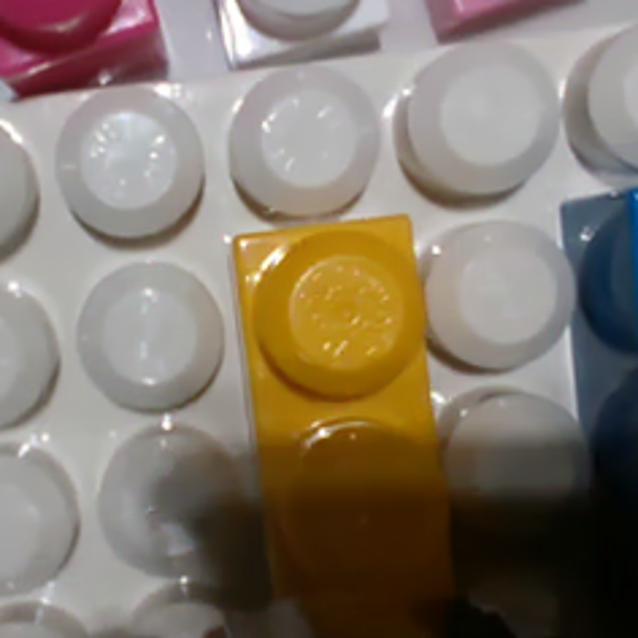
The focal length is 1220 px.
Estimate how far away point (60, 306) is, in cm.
22.6
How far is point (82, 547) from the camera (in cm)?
22.7
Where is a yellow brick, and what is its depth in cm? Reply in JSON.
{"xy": [331, 298], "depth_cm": 20.2}
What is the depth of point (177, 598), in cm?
22.5
